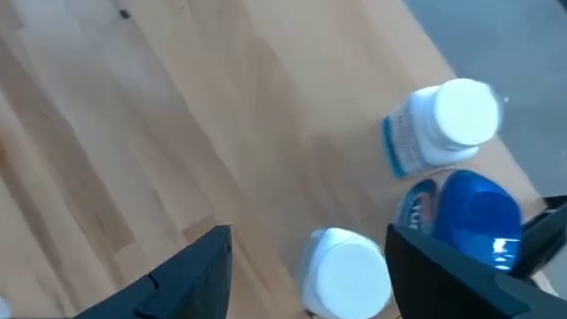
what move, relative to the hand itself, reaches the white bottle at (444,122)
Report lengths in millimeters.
81mm right, 10mm up, 110mm forward.
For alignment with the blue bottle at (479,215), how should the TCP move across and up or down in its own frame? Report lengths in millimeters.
93mm right, 32mm down.
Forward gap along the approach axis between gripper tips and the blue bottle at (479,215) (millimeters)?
About 80mm.
